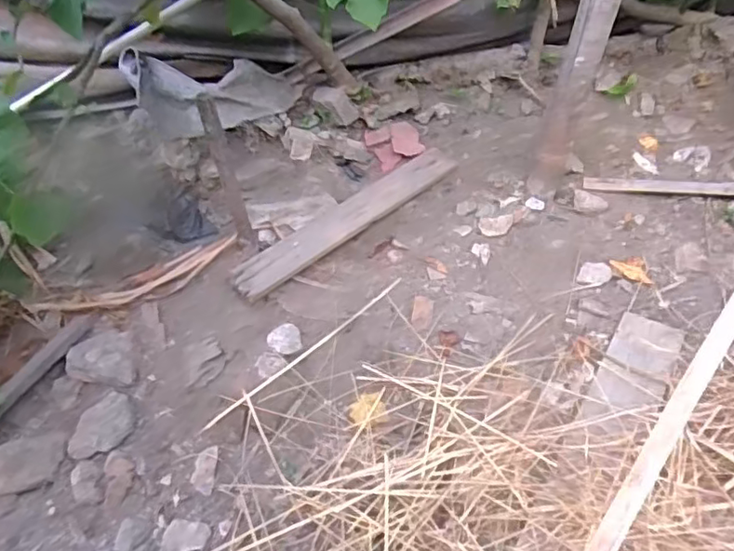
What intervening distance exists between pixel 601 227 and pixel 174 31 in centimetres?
104.3

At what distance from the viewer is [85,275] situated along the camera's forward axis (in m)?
1.245

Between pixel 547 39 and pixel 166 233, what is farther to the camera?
pixel 547 39

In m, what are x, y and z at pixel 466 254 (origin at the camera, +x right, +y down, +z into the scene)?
(0.205, -0.043, 1.214)

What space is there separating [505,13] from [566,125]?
1.162 feet

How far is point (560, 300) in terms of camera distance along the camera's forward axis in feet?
3.701

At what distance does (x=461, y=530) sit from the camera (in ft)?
2.763

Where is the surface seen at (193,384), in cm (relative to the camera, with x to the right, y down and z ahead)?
(-30.8, 19.4, 104.8)

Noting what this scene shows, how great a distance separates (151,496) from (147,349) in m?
0.269

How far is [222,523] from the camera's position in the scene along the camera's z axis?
0.895 metres

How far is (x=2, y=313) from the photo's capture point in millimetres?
1112

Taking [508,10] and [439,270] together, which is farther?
[508,10]

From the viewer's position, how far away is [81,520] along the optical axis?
91.3cm

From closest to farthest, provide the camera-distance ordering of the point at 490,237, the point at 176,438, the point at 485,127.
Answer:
the point at 176,438 < the point at 490,237 < the point at 485,127

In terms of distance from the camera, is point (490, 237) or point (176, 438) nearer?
point (176, 438)

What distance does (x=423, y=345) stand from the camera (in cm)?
106.3

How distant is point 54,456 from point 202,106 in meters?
0.632

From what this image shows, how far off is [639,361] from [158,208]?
101.5 cm

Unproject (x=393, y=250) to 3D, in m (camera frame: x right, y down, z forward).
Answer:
(0.054, -0.051, 1.228)

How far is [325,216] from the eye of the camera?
1.243 m

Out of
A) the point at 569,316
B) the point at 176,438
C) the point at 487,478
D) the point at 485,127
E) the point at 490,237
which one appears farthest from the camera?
the point at 485,127

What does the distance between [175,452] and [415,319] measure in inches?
18.63

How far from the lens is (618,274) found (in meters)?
1.148
